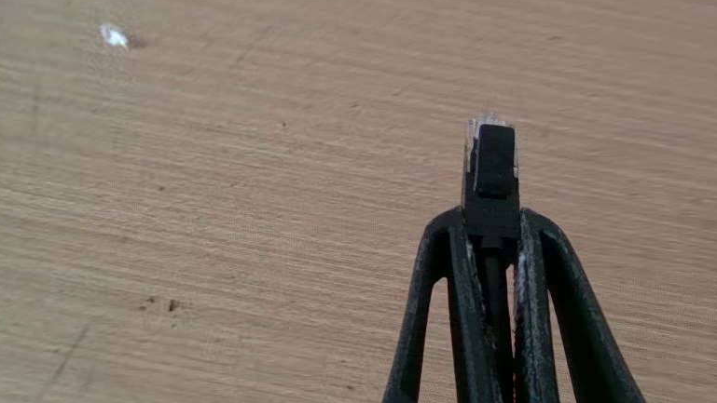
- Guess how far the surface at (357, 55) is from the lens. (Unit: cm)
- 21.0 centimeters
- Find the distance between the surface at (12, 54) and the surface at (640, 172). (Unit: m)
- 0.208 meters
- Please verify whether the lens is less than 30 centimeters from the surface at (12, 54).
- yes
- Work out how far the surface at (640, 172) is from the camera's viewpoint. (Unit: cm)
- 17.8 centimeters
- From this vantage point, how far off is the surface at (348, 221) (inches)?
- 7.1 inches
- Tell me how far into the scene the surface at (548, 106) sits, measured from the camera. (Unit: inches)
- 7.6 inches
